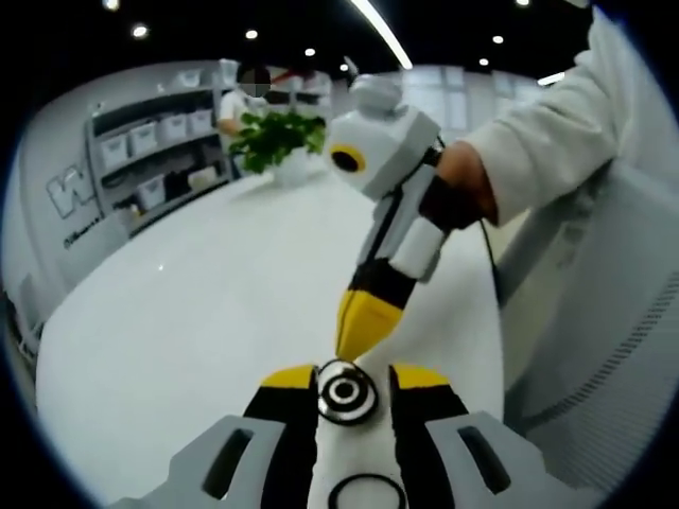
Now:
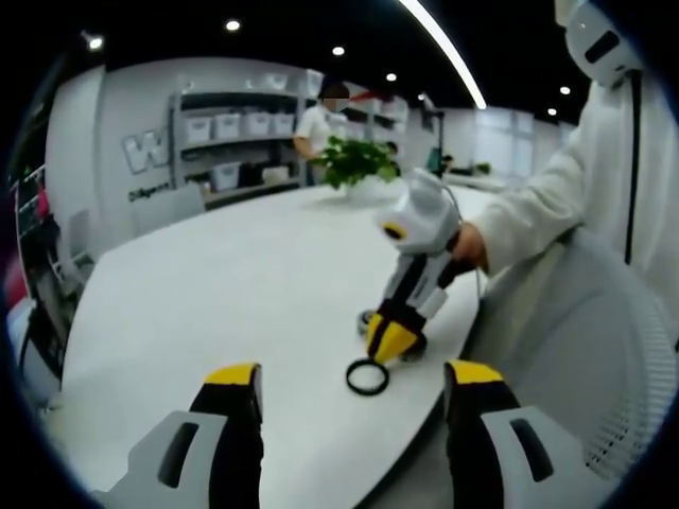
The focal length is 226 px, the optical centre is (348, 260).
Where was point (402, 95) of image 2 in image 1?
[323, 69]
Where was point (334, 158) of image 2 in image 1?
[252, 137]
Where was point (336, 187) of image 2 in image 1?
[260, 171]
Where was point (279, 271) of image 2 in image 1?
[193, 309]
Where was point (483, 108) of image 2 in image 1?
[409, 68]
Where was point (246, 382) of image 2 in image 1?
on the gripper
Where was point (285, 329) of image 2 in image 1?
[212, 421]
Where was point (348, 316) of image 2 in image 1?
hidden
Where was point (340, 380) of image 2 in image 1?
[324, 507]
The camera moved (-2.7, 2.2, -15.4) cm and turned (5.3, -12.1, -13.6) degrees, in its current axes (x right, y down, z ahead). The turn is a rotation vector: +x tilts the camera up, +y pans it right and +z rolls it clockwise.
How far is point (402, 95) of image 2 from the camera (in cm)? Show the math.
Match in image 1: (323, 69)
Lens distortion: too large to triangulate
Depth ≈ 402.3 cm
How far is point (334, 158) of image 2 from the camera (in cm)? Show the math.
Match in image 1: (252, 137)
Lens distortion: too large to triangulate
Depth ≈ 87.2 cm
